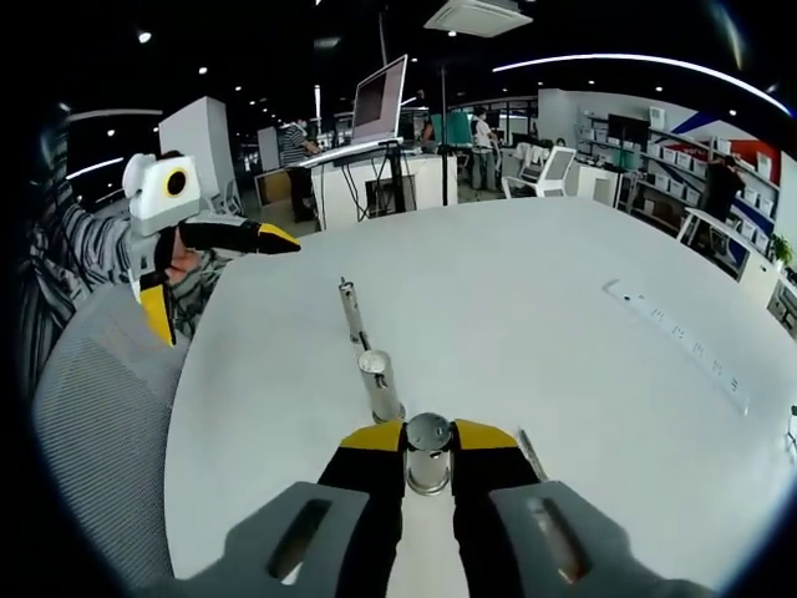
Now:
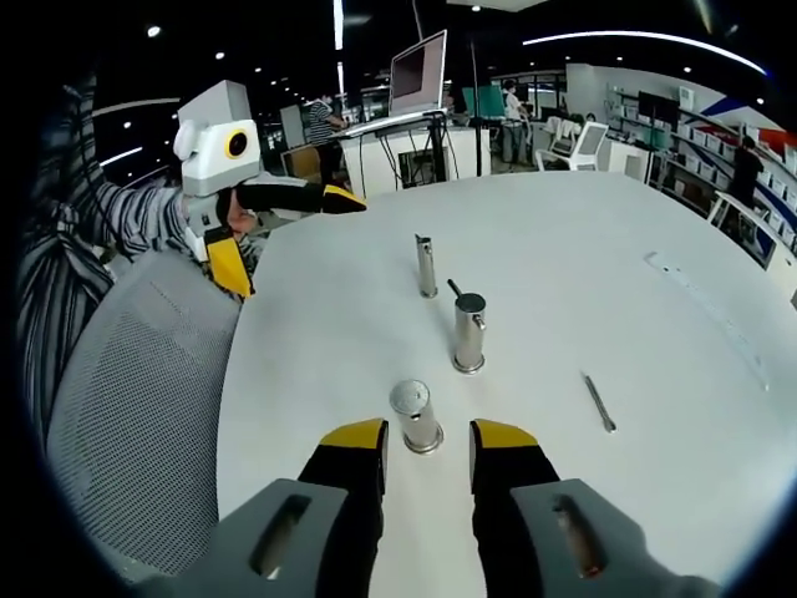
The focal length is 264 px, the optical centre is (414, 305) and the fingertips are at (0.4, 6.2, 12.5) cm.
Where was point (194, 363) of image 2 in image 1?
[149, 393]
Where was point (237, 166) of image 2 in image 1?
[177, 205]
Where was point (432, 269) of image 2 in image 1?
[358, 312]
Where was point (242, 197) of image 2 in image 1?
[184, 235]
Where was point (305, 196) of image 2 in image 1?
[241, 235]
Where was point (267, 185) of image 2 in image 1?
[207, 223]
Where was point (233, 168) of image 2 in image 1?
[173, 208]
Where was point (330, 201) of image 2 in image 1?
[266, 241]
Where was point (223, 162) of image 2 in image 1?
[163, 201]
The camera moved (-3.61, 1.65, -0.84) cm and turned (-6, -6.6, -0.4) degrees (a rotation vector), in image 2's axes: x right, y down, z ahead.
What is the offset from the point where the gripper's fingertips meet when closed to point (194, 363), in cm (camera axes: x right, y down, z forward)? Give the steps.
Match in image 1: (149, 393)
Lens distortion: too large to triangulate
Depth ~ 21.0 cm
Right of the camera ~ -24.3 cm
Down from the camera ~ 6.4 cm
From the fingertips = (right, down, depth) - fingertips = (-24.3, 6.4, 21.0) - (0.4, 6.2, 12.5) = (-24.7, 0.2, 8.5) cm
Between the fingers? no
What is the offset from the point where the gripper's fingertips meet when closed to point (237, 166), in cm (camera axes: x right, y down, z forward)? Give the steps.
Match in image 1: (177, 205)
Lens distortion: too large to triangulate
Depth ~ 16.6 cm
Right of the camera ~ -15.4 cm
Down from the camera ~ -12.0 cm
From the fingertips = (right, down, depth) - fingertips = (-15.4, -12.0, 16.6) - (0.4, 6.2, 12.5) = (-15.8, -18.2, 4.1) cm
Between the fingers? no
